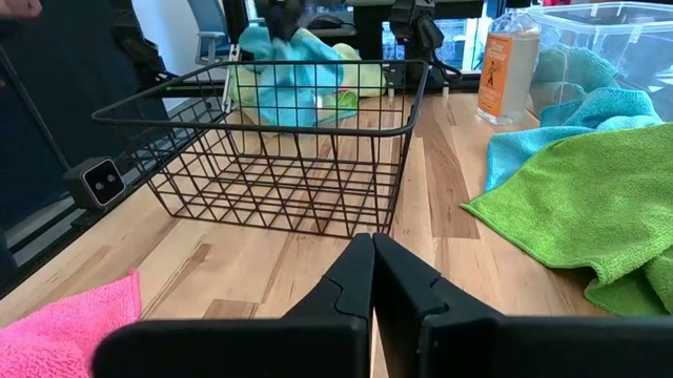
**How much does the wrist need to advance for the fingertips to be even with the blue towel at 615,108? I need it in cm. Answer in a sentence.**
The remaining forward travel before the fingers are even with the blue towel at 615,108 is 29.1 cm.

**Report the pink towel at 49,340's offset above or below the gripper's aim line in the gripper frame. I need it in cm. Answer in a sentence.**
The TCP, moving up or down in the end effector's frame to center on the pink towel at 49,340, needs to go 12.1 cm down.

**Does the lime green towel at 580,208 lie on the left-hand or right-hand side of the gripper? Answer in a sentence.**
Measured against the claw, the lime green towel at 580,208 lies right.

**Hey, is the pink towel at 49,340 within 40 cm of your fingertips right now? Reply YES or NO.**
YES

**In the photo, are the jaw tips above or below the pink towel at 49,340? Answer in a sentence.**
The jaw tips appear above the pink towel at 49,340 in the photo.

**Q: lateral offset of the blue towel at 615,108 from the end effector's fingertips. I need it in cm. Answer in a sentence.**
The left/right displacement of the blue towel at 615,108 relative to the tool tip is 29.5 cm to the right.

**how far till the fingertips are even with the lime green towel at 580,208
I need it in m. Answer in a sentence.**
Moving straight along its axis, the tool tip reaches the level of the lime green towel at 580,208 after 0.193 m.

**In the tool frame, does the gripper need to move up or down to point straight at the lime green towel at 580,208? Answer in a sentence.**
In the gripper's own frame, pointing straight at the lime green towel at 580,208 requires the gripper to move down.

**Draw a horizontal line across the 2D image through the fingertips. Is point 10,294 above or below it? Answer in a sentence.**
In the 2D image, point 10,294 is below the fingertips.

